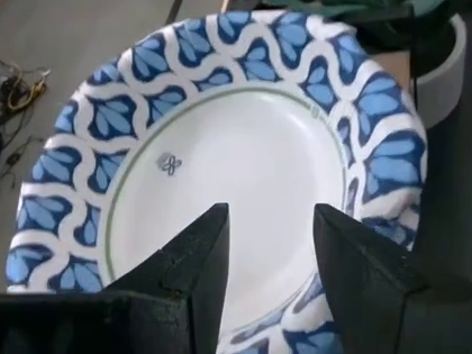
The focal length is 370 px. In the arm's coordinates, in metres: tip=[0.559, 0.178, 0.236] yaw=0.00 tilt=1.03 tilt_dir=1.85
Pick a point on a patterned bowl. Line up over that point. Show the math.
Patterned bowl: at (247, 114)
Going straight down, the gripper lands at: (377, 335)
Offset right in the image ≈ -0.027 m
Offset up in the image ≈ 0.090 m
Image right, in the arm's axes = (cos(yaw), sin(yaw)) = (cos(0.00), sin(0.00)) = (1.000, 0.000)
Image up, in the arm's axes = (-sin(yaw), cos(yaw)) = (0.000, 1.000)
Move = offset right × image right + offset up × image up = -0.027 × (1.000, 0.000) + 0.090 × (0.000, 1.000) = (-0.027, 0.090) m
Target = tip + move = (0.559, 0.178) + (-0.027, 0.090) = (0.532, 0.268) m
Distance to move = √((-0.027)² + 0.090²) = 0.094 m
Lined up before moving (within 0.02 m)? 0.094 ≥ 0.02, so no
